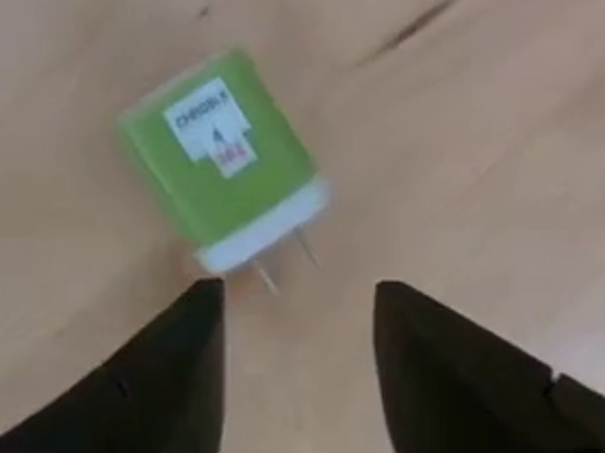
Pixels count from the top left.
the surface at <337, 98> ↔ the small green charger at <220, 161> distance - 0.048 m.
the surface at <423, 213> z distance from camera - 0.182 m.
camera-nearest of the small green charger at <220, 161> and the surface at <469, 395> - The surface at <469, 395>.
sensor-to-surface at <66, 141> distance - 0.151 m.
the surface at <393, 68> depth estimate - 0.170 m.
lens-to-surface at <89, 402> distance - 0.065 m.
distance camera to the surface at <337, 98> - 0.168 m.
the surface at <493, 79> depth (from camera) - 0.179 m.
